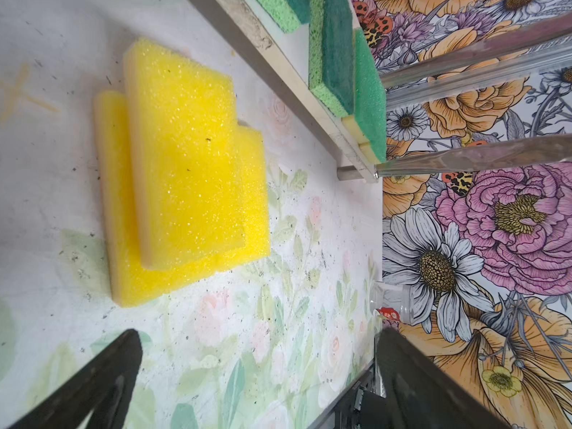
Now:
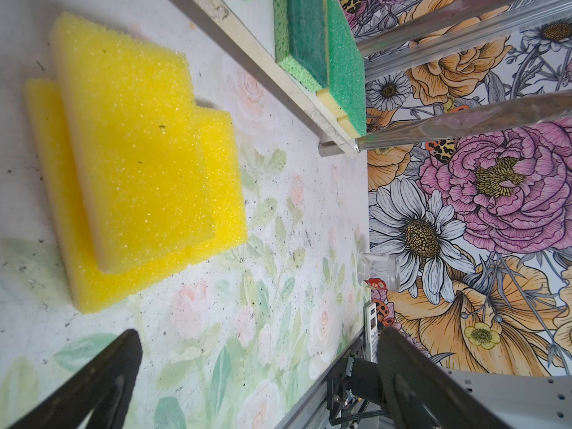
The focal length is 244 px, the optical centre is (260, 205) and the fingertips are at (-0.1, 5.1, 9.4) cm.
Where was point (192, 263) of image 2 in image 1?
[219, 271]
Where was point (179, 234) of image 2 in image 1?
[215, 239]
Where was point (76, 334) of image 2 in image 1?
[111, 327]
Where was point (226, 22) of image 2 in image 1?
[269, 51]
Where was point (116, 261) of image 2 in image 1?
[161, 258]
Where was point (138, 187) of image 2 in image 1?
[185, 192]
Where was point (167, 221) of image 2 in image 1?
[206, 226]
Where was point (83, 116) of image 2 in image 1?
[146, 125]
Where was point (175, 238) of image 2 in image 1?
[211, 243]
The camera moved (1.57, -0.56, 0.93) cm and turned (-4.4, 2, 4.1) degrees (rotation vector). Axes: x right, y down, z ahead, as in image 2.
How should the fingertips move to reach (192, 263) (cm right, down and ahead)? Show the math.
In image 1: (219, 271)
Lens distortion: small
With the camera's turn undone = (219, 271) rotated by (4.4, -2, -4.1) degrees = (215, 255)
Parallax in x = 215 - 192 = 23 px
Pixels from centre = 215 - 260 = -45 px
Depth = (focal length * move right - pixels from centre * move ahead) / parallax = (244 * 1.57 - (-45) * 0.93) / 23 = (383.08 - (-41.85)) / 23 = 424.93 / 23 = 18.5 cm
Right of the camera: about -5.2 cm
Down from the camera: about 4.2 cm
From the fingertips = (right, down, depth) - fingertips = (-5.2, 4.2, 18.5) - (-0.1, 5.1, 9.4) = (-5.1, -0.9, 9.1) cm
If I closed now, would that point be between the fingertips? no
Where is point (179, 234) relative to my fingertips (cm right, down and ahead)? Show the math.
In image 1: (215, 239)
Lens distortion: small
With the camera's turn undone = (215, 239) rotated by (4.4, -2, -4.1) degrees = (208, 224)
Parallax in x = 208 - 179 = 29 px
Pixels from centre = 208 - 260 = -52 px
Depth = (focal length * move right - pixels from centre * move ahead) / parallax = (244 * 1.57 - (-52) * 0.93) / 29 = (383.08 - (-48.36)) / 29 = 431.44 / 29 = 14.9 cm
Right of the camera = (x - centre x) * depth / focal length = (179 - 260) * 14.9 / 244 = -4.9 cm
Down from the camera = (y - centre y) * depth / focal length = (234 - 205) * 14.9 / 244 = 1.8 cm
From the fingertips = (right, down, depth) - fingertips = (-4.9, 1.8, 14.9) - (-0.1, 5.1, 9.4) = (-4.8, -3.3, 5.5) cm
If I closed now, would that point be between the fingertips? no
